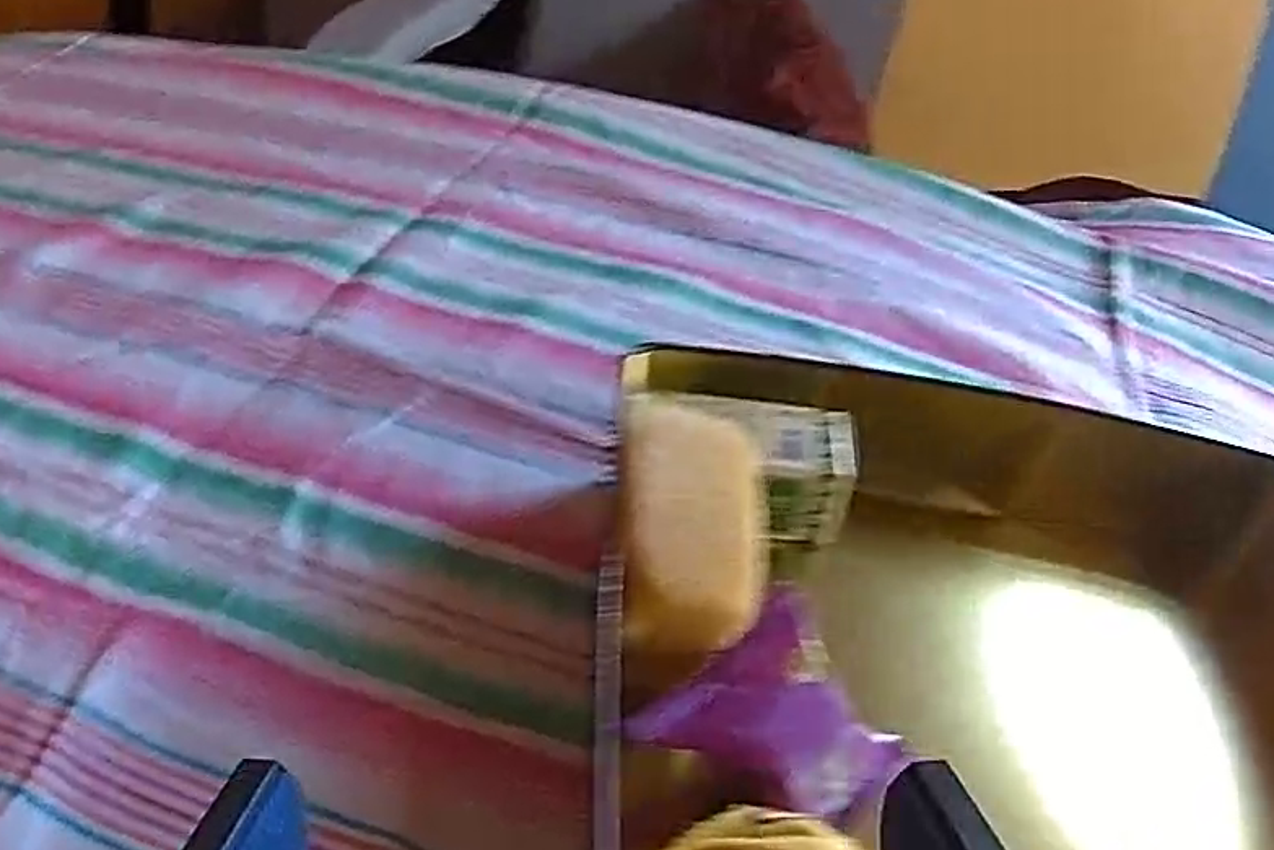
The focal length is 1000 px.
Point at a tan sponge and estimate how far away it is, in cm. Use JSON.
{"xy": [692, 543], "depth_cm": 24.5}
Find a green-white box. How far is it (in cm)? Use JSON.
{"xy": [819, 482], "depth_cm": 29.7}
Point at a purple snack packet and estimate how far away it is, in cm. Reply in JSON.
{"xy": [762, 718], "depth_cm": 22.8}
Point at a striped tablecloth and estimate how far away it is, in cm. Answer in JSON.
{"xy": [46, 376], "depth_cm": 33.7}
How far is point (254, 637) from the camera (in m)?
0.272
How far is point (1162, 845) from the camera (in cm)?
26.1
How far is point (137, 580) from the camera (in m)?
0.279
